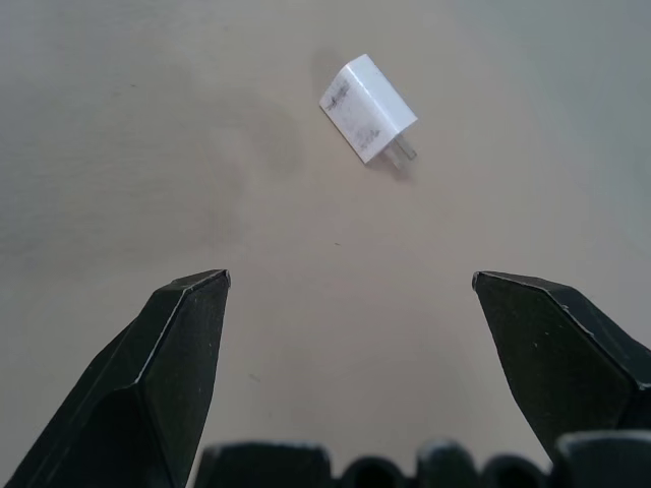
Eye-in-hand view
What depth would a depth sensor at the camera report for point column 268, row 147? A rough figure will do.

Its depth is about 22 cm.

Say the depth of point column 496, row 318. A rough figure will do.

It's roughly 9 cm from the lens.

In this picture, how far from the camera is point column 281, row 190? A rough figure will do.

Its depth is about 22 cm.

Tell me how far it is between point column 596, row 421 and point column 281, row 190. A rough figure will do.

roughly 18 cm

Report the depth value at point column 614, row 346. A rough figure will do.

It's 6 cm away.

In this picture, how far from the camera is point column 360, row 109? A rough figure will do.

About 22 cm from the camera.

